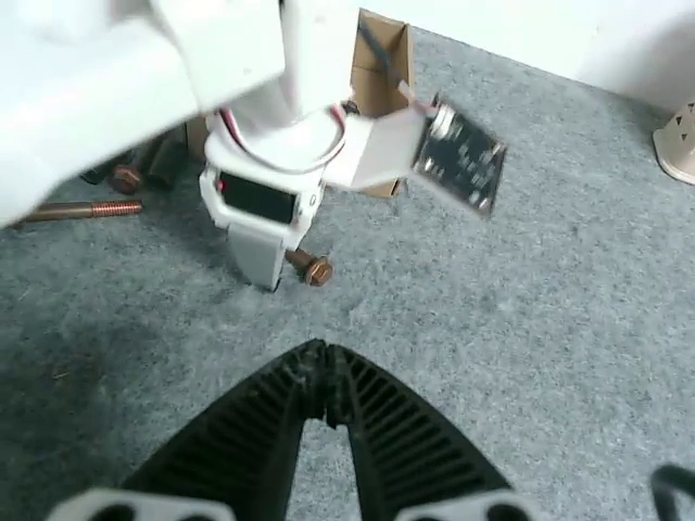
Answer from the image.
Prompt: Tell me by how much pixel (431,281) is farther from the camera than pixel (452,190). Roughly is fine. Say it as you would aloud.
Response: seventeen centimetres

Prompt: Report the depth value at pixel (433,181). Roughly is fine. Say it as you would aloud.
Response: sixteen centimetres

Prompt: How much distance separates the camera from pixel (602,37)? Roughly is fine. Say it as you would aloud.
Response: fifty centimetres

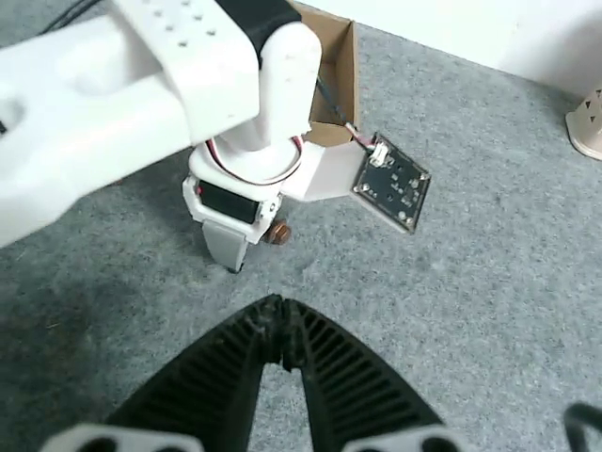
Prompt: Tell me by how much pixel (496,77) is farther from the camera than pixel (2,338). Roughly is fine. Say it as you would aloud.
Response: twenty-nine centimetres

Prompt: Report the depth value at pixel (343,249). Roughly is fine. Say it as you would aloud.
Response: thirty-two centimetres

Prompt: How much distance separates the camera from pixel (156,88)? Roughly is fine. Say it as you would aloud.
Response: twelve centimetres

